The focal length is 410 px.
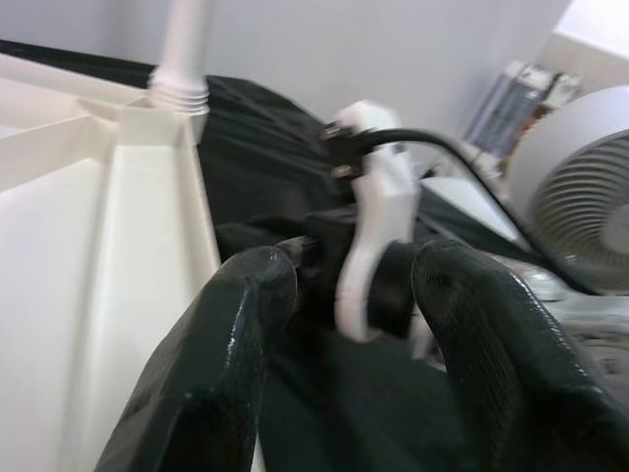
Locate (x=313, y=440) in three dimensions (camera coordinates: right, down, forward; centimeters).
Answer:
(0.0, 9.3, 18.3)

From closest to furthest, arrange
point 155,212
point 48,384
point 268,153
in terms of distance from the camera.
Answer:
point 48,384 < point 155,212 < point 268,153

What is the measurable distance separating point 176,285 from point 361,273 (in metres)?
0.097

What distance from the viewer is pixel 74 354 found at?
15.9cm

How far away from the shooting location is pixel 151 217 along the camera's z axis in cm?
24.4

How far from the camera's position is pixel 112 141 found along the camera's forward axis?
0.988 ft

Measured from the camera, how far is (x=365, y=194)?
0.598 ft

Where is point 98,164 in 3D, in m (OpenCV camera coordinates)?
(-0.156, -0.052, 0.292)

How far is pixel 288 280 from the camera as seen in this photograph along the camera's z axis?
9.0 centimetres

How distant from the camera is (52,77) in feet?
0.952

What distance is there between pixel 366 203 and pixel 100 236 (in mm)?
145

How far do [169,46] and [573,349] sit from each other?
0.335 meters

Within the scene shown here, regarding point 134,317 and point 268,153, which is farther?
point 268,153

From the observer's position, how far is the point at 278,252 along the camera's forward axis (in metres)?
0.091

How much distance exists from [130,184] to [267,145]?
243 millimetres

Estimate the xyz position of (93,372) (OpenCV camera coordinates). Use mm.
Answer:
(-85, 52, 156)

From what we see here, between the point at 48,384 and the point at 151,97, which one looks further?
the point at 151,97

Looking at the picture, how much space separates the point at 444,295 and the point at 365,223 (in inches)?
4.12

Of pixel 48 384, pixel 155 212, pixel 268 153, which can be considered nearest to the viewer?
pixel 48 384

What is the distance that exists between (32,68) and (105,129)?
0.189ft

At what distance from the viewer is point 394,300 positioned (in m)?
0.178

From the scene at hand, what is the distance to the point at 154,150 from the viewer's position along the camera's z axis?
12.21 inches

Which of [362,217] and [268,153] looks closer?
[362,217]
